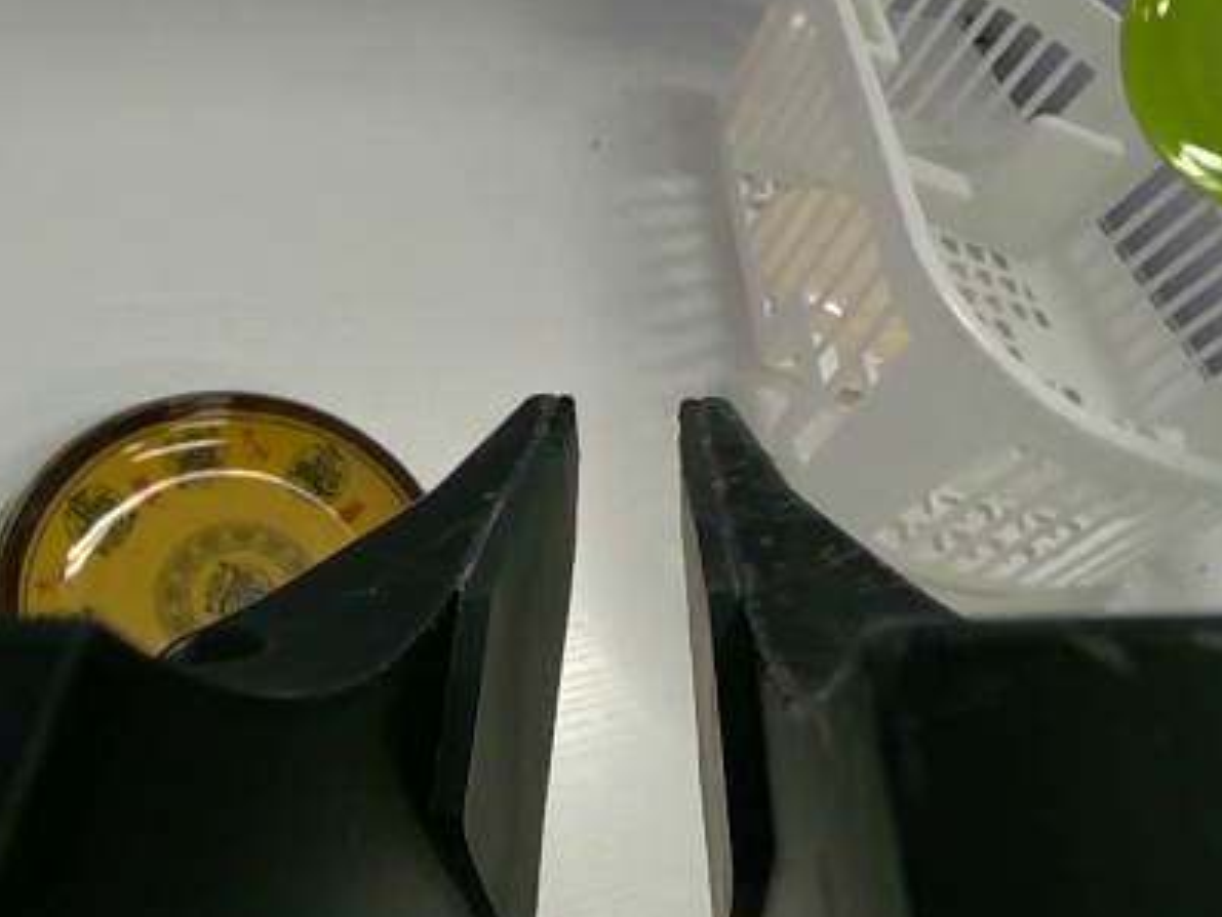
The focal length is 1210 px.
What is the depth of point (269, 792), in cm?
4.9
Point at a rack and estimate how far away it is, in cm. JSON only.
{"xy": [1035, 300], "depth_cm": 80.1}
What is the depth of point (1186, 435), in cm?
72.8
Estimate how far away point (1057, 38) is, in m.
0.731
